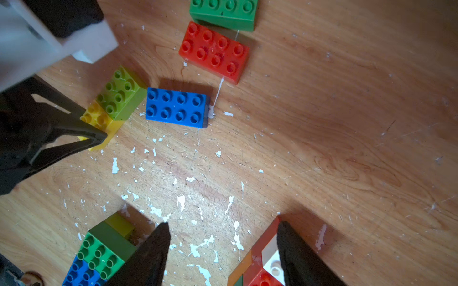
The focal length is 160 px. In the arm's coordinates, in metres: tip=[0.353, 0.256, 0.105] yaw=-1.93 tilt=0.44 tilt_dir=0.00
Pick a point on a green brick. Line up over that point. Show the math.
Green brick: pixel (224, 12)
Spot straight below the gripper: (238, 183)
Error right in the picture ~ -0.013 m
Error up in the picture ~ 0.160 m
Picture right, in the arm's axes = (cos(yaw), sin(yaw)) = (cos(-1.93), sin(-1.93)) = (-0.352, -0.936)
Picture up, in the arm's axes = (-sin(yaw), cos(yaw)) = (0.936, -0.352)
Move = error right * picture right + error up * picture up = -0.013 * (-0.352, -0.936) + 0.160 * (0.936, -0.352) = (0.154, -0.044) m
Target = tip + move = (0.353, 0.256) + (0.154, -0.044) = (0.507, 0.212) m
Length of the move = sqrt(0.154**2 + (-0.044)**2) = 0.160 m
Lined up to begin with (within 0.02 m)? 0.160 >= 0.02, so no
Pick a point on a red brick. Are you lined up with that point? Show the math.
Red brick: pixel (214, 51)
Spot straight below the gripper: (238, 183)
Error right in the picture ~ -0.023 m
Error up in the picture ~ 0.128 m
Picture right, in the arm's axes = (cos(yaw), sin(yaw)) = (cos(-1.93), sin(-1.93)) = (-0.352, -0.936)
Picture up, in the arm's axes = (-sin(yaw), cos(yaw)) = (0.936, -0.352)
Move = error right * picture right + error up * picture up = -0.023 * (-0.352, -0.936) + 0.128 * (0.936, -0.352) = (0.128, -0.024) m
Target = tip + move = (0.353, 0.256) + (0.128, -0.024) = (0.481, 0.232) m
Length of the move = sqrt(0.128**2 + (-0.024)**2) = 0.130 m
Lined up (within 0.02 m)? 0.130 >= 0.02, so no
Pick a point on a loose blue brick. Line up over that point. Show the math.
Loose blue brick: pixel (177, 107)
Spot straight below the gripper: (238, 183)
Error right in the picture ~ -0.063 m
Error up in the picture ~ 0.078 m
Picture right, in the arm's axes = (cos(yaw), sin(yaw)) = (cos(-1.93), sin(-1.93)) = (-0.352, -0.936)
Picture up, in the arm's axes = (-sin(yaw), cos(yaw)) = (0.936, -0.352)
Move = error right * picture right + error up * picture up = -0.063 * (-0.352, -0.936) + 0.078 * (0.936, -0.352) = (0.095, 0.032) m
Target = tip + move = (0.353, 0.256) + (0.095, 0.032) = (0.448, 0.288) m
Length of the move = sqrt(0.095**2 + 0.032**2) = 0.100 m
Lined up to begin with (within 0.02 m)? 0.100 >= 0.02, so no
